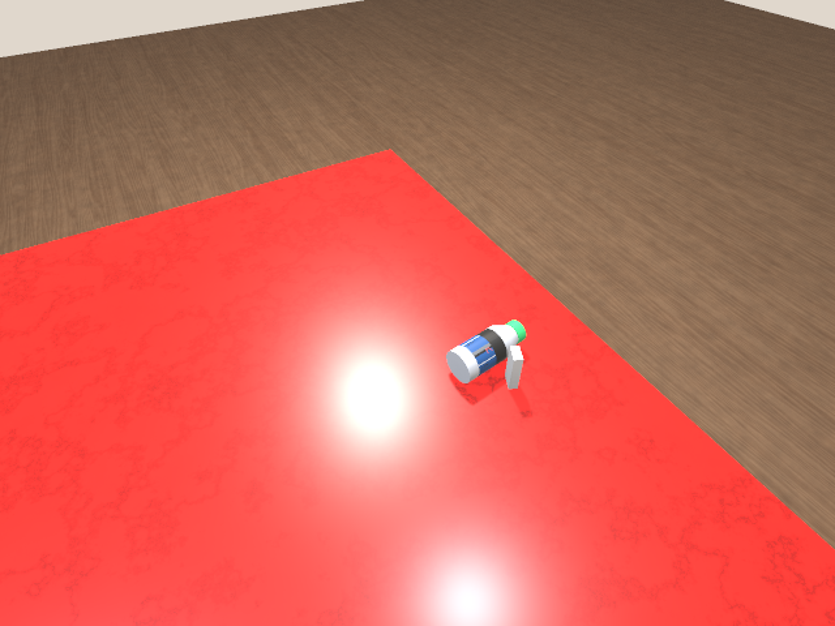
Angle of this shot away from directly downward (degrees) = 45°
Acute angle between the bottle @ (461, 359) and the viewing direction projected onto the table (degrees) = 54°
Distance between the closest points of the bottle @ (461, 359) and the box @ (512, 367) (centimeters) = 1.0 centimetres
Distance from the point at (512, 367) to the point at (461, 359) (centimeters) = 6.0 centimetres
